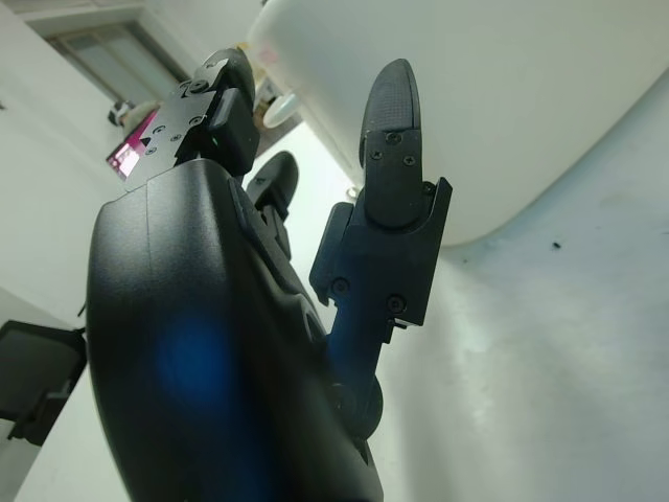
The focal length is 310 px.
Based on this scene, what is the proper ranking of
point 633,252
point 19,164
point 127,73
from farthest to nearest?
1. point 127,73
2. point 19,164
3. point 633,252

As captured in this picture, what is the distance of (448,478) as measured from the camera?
0.125 meters

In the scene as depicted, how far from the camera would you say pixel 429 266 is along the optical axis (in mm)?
77

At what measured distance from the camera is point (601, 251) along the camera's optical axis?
0.140 meters

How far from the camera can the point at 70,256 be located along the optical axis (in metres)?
2.026

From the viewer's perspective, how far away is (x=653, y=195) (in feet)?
0.458

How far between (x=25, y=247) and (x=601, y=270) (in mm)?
2573

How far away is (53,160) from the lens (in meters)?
2.152

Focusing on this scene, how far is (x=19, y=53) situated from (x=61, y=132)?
646 millimetres

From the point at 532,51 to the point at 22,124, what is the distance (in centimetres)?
296.6

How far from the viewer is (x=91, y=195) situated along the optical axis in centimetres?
229.2

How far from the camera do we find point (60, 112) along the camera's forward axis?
2.306m

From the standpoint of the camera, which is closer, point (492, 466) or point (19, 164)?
point (492, 466)

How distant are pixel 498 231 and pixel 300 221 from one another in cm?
22.2

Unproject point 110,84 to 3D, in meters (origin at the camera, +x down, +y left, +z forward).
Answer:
(-1.526, 2.080, 2.963)

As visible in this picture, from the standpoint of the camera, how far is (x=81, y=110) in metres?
2.459

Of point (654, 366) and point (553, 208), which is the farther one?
point (553, 208)

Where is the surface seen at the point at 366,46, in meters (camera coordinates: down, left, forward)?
(-0.083, -0.017, 0.131)

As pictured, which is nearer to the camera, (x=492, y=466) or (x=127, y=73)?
(x=492, y=466)

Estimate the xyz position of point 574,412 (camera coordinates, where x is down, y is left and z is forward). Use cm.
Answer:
(6.2, -9.1, 11.2)

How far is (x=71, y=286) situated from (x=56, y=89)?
5.167 ft

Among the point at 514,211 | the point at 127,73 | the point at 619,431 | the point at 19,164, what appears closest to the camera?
the point at 619,431

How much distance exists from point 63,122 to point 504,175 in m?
3.100
